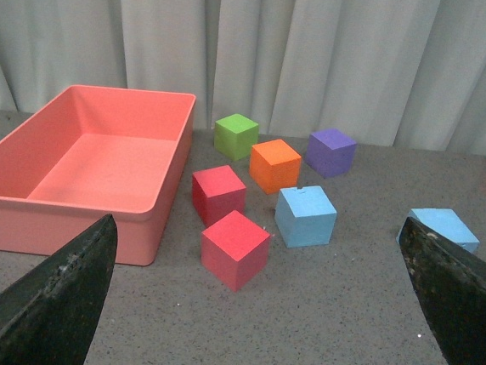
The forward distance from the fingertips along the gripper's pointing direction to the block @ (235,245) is 213 millimetres.
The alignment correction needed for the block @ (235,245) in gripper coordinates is 3 millimetres to the right and 207 millimetres down.
